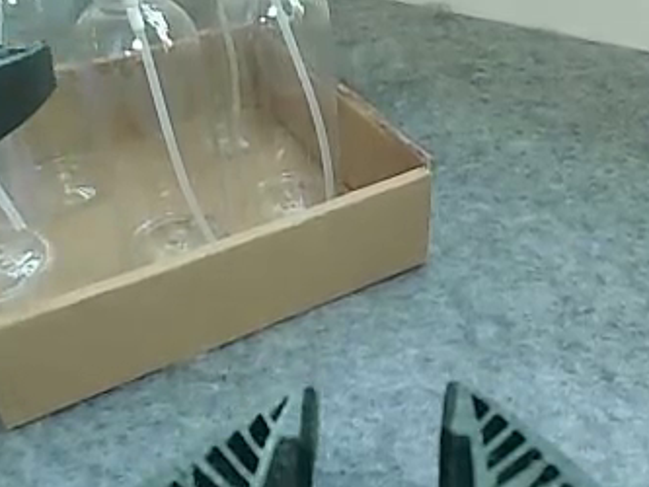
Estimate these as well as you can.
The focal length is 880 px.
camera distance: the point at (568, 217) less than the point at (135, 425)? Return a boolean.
False

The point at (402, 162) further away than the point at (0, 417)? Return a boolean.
True

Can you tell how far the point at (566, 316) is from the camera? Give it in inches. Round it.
11 inches.

